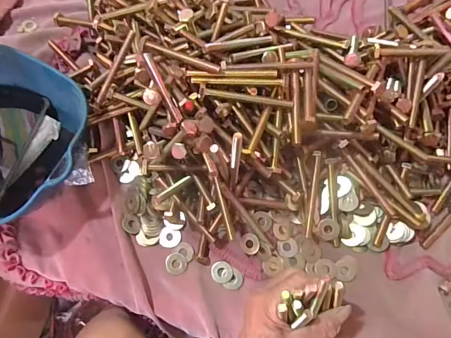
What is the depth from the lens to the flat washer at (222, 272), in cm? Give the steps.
Edge pixels: (222, 260), (222, 284)
Actual size parallel to the image plane ≈ 2.8 cm
Size in the image = 284 - 260 = 24 px
Focal length ≈ 360 px
Distance = focal length · actual size / size in the image = 360 · 2.8 / 24 = 42.0 cm
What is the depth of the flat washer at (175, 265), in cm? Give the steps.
Edge pixels: (164, 263), (188, 263)
Actual size parallel to the image plane ≈ 2.8 cm
Size in the image = 188 - 164 = 24 px
Distance = focal length · actual size / size in the image = 360 · 2.8 / 24 = 42.0 cm
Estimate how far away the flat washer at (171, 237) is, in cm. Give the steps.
Edge pixels: (158, 237), (181, 237)
Actual size parallel to the image plane ≈ 2.7 cm
Size in the image = 181 - 158 = 23 px
Distance = focal length · actual size / size in the image = 360 · 2.7 / 23 = 42.3 cm
